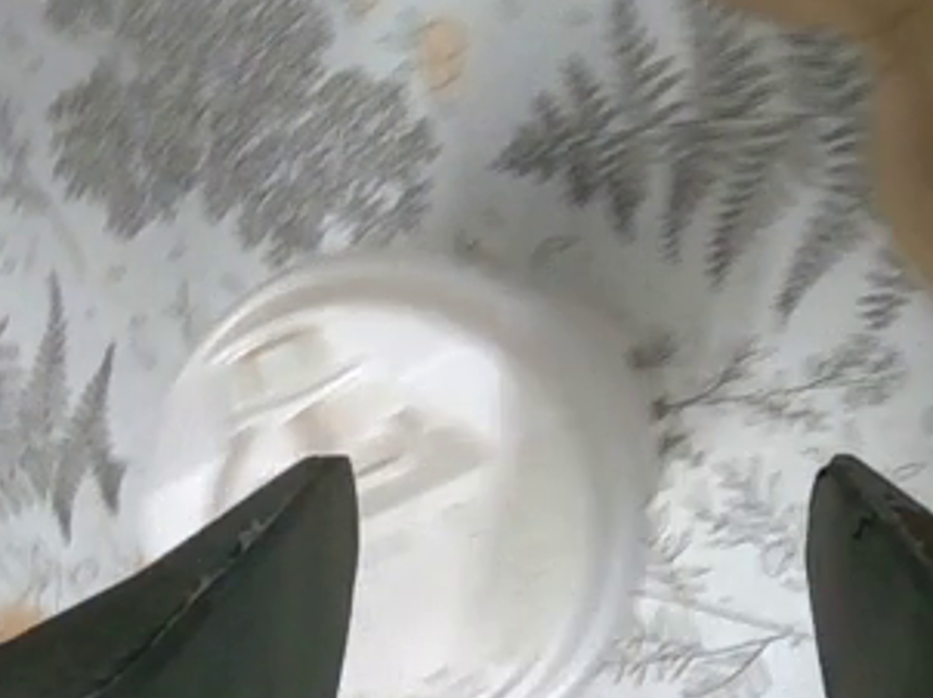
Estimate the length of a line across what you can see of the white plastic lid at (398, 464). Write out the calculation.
True size: about 8.4 cm
Endpoints: (248, 302), (588, 669)
Apparent size = sqrt((588 - 248)^2 + (669 - 302)^2) = 500 px
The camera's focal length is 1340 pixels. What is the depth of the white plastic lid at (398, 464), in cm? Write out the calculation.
Depth = focal length * true size / apparent size = 1340 * 8.4 / 500 = 22.5 cm
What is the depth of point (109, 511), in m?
0.388
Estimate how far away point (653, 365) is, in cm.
33.4
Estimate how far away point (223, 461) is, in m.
0.224
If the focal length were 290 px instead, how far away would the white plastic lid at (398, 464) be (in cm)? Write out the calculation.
Depth = focal length * true size / apparent size = 290 * 8.4 / 500 = 4.9 cm
